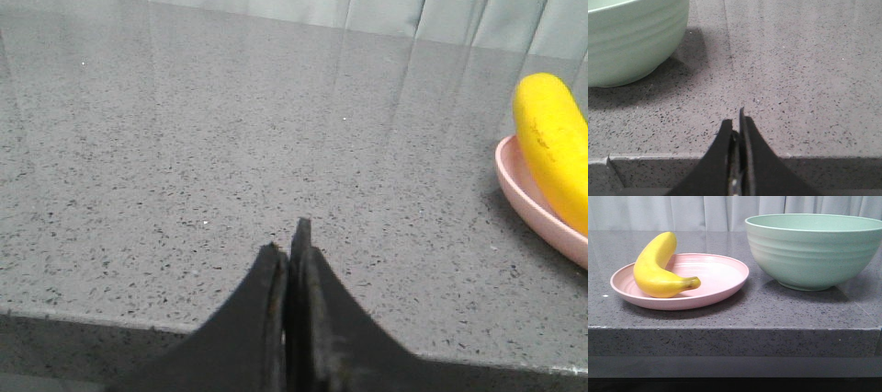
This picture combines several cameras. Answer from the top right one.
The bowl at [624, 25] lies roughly 14.0cm from the fingertips.
